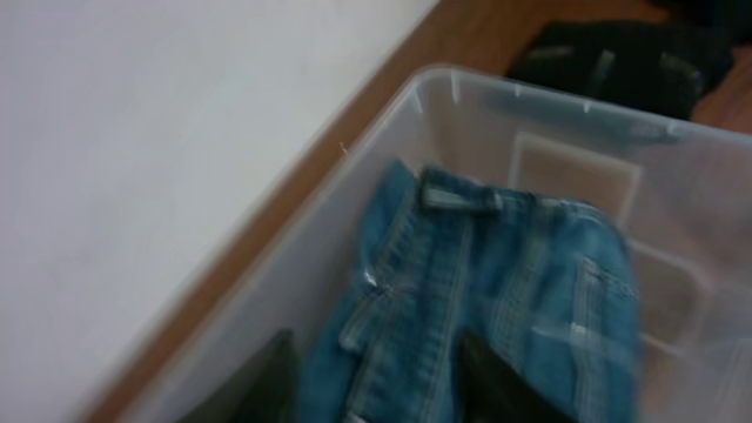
Prompt: Is the container at pixel 525,136 sitting left or right of the fingertips?
Response: Right.

Prompt: Does aligning the hand with the black garment at pixel 646,66 involve moving right?
Response: Yes.

Prompt: Would the container at pixel 525,136 remain out ahead of the end effector after it moves 160 millimeters forward?
Response: Yes.

Prompt: How far do you have to raise or lower the gripper, in its own frame, to point straight at the black garment at pixel 646,66?
Response: 38 millimeters up.

Prompt: In gripper-forward terms, how far away is the black garment at pixel 646,66 from the tips?
Response: 324 millimeters.

